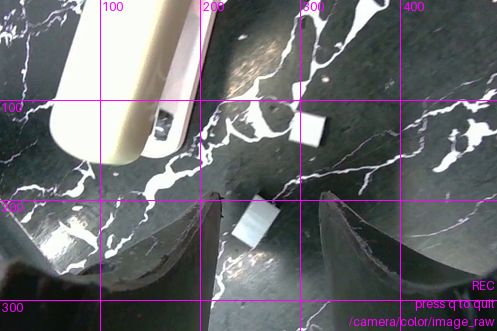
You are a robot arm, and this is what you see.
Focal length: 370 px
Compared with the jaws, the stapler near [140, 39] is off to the left.
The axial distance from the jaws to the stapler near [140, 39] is 2.0 cm.
